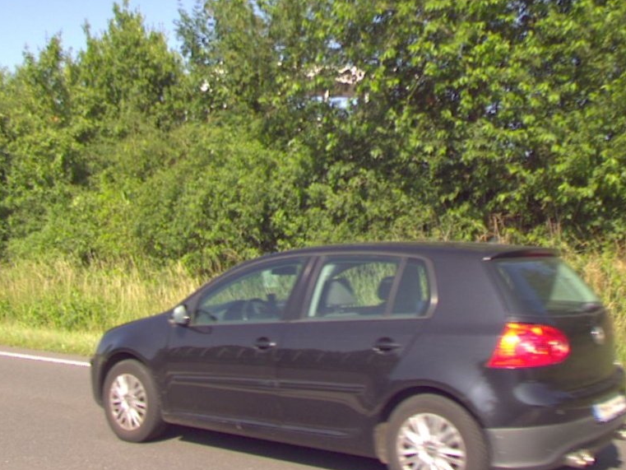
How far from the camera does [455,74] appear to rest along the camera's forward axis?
1434 centimetres

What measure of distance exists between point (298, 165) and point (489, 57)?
3848mm

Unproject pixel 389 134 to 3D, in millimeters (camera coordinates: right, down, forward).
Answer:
(1280, -1654, 13970)

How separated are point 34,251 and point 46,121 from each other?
325 cm

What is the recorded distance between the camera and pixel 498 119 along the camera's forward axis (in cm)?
1200

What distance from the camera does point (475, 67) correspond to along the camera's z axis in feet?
40.5

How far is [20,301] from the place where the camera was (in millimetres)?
17383

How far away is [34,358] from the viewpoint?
10.9 meters

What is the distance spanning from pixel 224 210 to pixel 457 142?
4.87 metres

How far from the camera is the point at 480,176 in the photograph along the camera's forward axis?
14108 millimetres

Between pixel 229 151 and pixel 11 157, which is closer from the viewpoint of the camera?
pixel 229 151

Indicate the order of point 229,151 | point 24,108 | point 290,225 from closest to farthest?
point 290,225 → point 229,151 → point 24,108

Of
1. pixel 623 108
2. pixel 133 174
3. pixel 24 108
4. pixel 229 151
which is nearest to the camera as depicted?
pixel 623 108

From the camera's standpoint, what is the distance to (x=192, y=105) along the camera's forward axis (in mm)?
20334

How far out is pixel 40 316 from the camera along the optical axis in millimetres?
14920

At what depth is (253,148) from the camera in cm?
1449

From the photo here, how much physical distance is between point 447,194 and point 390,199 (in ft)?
4.06

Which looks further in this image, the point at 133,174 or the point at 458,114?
the point at 133,174

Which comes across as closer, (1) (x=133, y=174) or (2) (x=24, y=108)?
(1) (x=133, y=174)

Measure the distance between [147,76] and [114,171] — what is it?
2785 millimetres

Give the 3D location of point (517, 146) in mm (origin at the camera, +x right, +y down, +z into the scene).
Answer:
(2959, -1242, 12103)

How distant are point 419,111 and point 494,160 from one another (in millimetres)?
1484

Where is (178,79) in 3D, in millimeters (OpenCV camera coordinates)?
(-3381, -3774, 20363)
